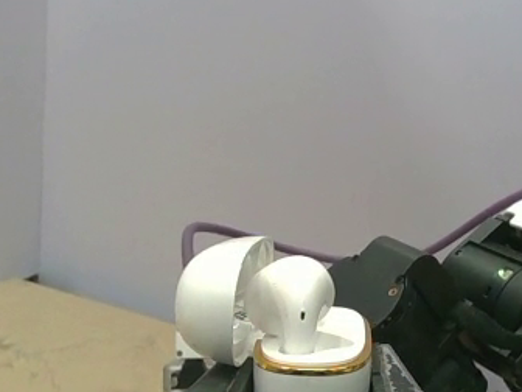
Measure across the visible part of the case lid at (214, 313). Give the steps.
Physical size ≈ 2.3 cm
Opposite edges: (203, 357), (234, 238)
Apparent size = sqrt((234 - 203)^2 + (357 - 238)^2) = 123 px
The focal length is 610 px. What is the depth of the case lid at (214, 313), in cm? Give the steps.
Depth = focal length * physical size / apparent size = 610 * 2.3 / 123 = 11.4 cm
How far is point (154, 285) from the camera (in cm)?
91.4
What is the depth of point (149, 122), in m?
0.85
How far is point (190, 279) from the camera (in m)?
0.11
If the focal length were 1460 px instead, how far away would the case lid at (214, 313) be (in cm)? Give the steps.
Depth = focal length * physical size / apparent size = 1460 * 2.3 / 123 = 27.3 cm
